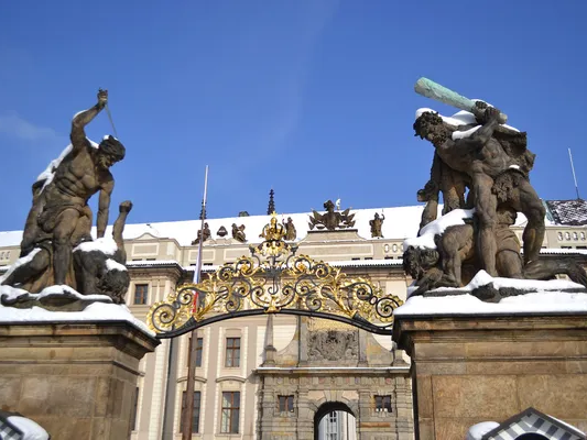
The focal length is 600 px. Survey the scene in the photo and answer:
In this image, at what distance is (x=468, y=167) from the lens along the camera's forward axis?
277 inches

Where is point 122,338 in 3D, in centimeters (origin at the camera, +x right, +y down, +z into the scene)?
(-182, 126, 642)

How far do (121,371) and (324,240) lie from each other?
2692cm

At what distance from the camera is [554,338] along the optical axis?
5.88 metres

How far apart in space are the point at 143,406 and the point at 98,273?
2552 cm

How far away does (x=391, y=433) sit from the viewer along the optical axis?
2923 centimetres

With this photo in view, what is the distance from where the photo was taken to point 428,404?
5.75 metres

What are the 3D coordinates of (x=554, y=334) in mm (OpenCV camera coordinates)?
(2533, 1117, 5892)

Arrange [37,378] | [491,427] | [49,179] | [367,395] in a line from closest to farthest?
[491,427], [37,378], [49,179], [367,395]

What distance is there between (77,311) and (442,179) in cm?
451

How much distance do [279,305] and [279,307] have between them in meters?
0.27

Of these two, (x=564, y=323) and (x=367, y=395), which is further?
(x=367, y=395)

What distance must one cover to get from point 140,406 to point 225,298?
25.2 m

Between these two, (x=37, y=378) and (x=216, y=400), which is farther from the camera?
(x=216, y=400)

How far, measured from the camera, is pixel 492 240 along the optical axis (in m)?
6.45

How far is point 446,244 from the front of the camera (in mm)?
6443

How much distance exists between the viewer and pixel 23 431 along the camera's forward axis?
5460mm

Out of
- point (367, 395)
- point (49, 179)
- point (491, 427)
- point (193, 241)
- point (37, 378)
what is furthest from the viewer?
point (193, 241)

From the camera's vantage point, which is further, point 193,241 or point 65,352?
point 193,241

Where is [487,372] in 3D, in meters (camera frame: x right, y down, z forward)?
(1.86, 1.47, 5.83)

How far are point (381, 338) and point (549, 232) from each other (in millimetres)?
10227

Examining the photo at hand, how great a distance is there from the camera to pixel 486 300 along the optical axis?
611 centimetres

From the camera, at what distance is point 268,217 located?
139 ft
